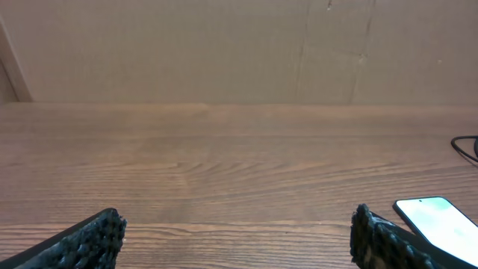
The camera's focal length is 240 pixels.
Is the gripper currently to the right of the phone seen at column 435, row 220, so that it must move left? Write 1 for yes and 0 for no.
0
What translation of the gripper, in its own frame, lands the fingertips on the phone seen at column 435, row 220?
right by 24.3 cm; down by 15.3 cm; forward by 15.1 cm
